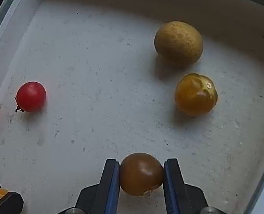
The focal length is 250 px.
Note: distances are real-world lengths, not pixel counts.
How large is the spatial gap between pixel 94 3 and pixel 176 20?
0.218 feet

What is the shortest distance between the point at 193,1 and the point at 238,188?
0.114m

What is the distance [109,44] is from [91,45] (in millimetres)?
14

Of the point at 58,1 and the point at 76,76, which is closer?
the point at 76,76

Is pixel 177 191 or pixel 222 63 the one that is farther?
pixel 222 63

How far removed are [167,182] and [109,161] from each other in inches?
1.23

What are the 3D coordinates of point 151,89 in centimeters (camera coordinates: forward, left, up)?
(15.0, -1.2, 1.0)

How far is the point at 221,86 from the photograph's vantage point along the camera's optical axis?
0.137m

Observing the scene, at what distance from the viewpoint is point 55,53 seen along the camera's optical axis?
180mm

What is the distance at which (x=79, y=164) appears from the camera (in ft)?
0.518

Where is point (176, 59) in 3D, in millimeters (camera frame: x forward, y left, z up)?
(132, -24, 26)

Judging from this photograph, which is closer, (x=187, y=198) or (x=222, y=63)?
(x=187, y=198)

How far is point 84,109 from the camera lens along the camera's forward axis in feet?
0.535

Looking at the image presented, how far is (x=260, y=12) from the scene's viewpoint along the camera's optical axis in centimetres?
11.3

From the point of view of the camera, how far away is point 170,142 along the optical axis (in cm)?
14.2

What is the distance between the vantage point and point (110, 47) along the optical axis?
0.164 m

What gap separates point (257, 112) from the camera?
12.8 centimetres
